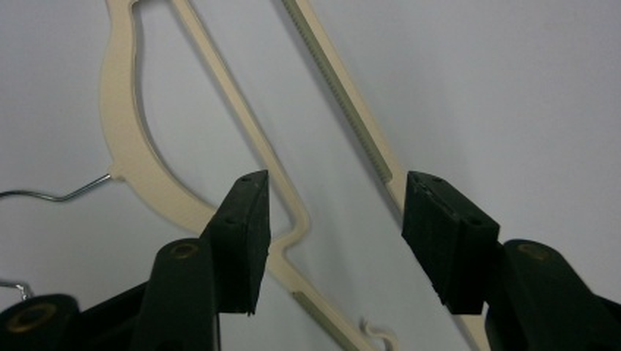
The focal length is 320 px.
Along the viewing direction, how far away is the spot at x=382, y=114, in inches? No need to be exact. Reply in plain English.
In this image, the depth of the spot at x=382, y=114 is roughly 7 in.
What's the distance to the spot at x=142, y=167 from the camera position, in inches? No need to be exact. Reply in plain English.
The camera sees the spot at x=142, y=167 at a depth of 6 in.
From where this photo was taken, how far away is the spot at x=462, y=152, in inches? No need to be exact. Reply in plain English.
The spot at x=462, y=152 lies at roughly 7 in from the camera.
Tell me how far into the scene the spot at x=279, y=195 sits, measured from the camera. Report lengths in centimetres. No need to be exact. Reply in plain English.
Seen from the camera, the spot at x=279, y=195 lies at a depth of 17 cm.
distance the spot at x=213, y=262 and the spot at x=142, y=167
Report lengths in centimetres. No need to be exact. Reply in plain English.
The actual distance between the spot at x=213, y=262 and the spot at x=142, y=167 is close to 12 cm.
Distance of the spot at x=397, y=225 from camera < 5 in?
Nope
